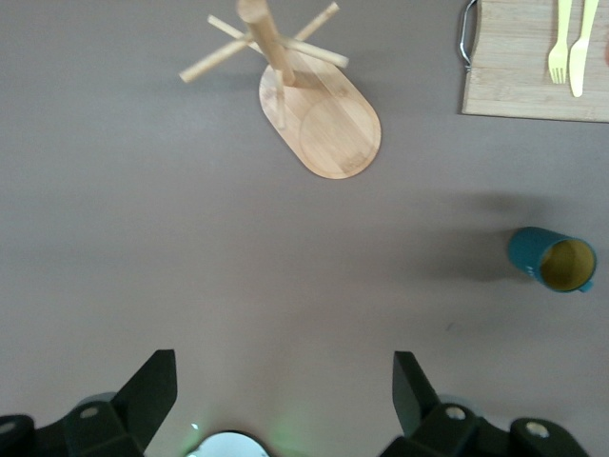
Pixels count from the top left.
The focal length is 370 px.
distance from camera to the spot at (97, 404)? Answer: 110 mm
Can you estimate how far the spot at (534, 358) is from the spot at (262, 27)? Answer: 688 mm
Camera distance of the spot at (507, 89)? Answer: 551 mm
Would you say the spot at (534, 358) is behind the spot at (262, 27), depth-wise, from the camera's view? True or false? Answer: True
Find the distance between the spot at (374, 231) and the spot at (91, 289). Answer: 518 mm
